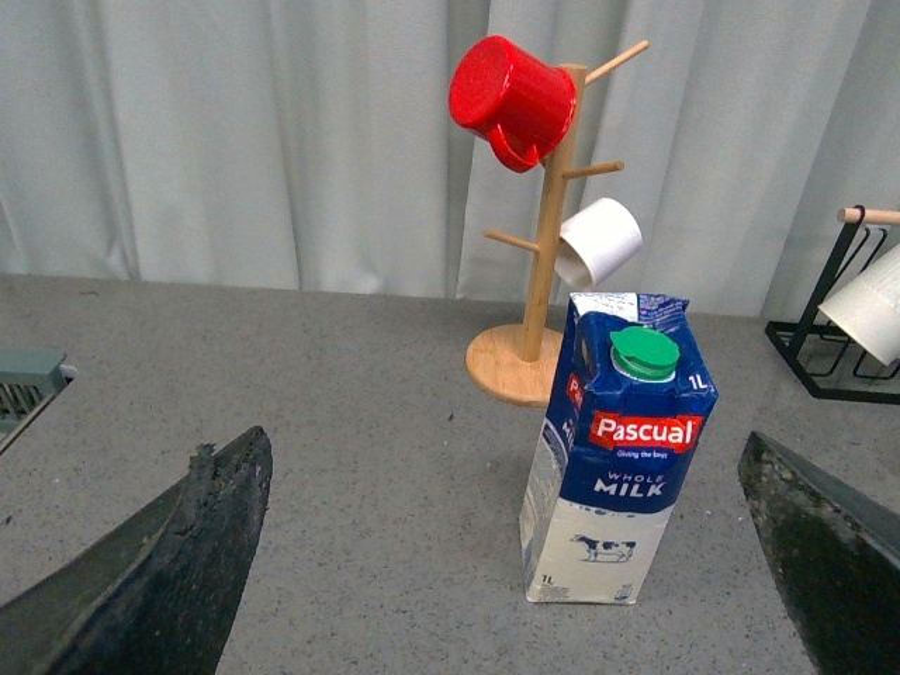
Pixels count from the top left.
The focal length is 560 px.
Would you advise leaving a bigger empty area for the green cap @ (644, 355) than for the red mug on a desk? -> no
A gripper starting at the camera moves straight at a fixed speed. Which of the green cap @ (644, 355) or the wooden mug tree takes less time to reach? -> the green cap
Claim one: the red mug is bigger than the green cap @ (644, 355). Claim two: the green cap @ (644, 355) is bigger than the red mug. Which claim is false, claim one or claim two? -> claim two
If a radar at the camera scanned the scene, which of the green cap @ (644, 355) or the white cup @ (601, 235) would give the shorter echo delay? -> the green cap
